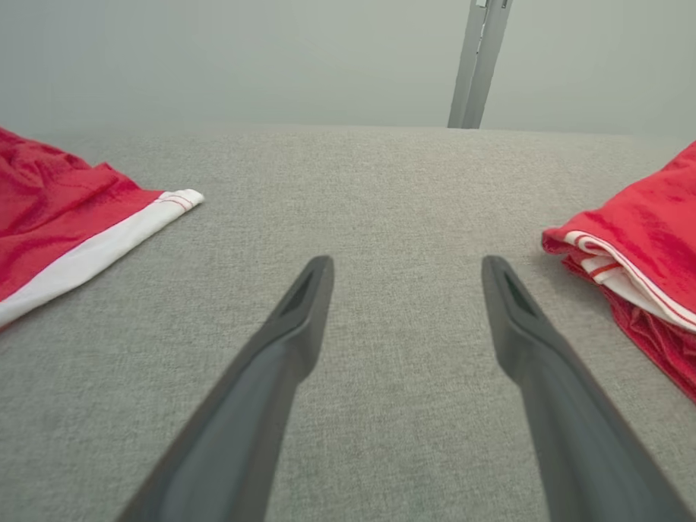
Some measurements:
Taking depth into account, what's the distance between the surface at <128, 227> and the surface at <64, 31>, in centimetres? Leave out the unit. 55.4
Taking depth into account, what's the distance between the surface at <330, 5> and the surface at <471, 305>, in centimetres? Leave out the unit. 58.7
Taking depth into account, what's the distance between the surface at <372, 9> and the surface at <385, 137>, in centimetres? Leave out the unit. 34.7
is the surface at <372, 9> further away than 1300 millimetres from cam nope
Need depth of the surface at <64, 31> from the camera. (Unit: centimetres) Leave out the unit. 58.6
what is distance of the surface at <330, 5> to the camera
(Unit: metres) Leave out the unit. 0.588
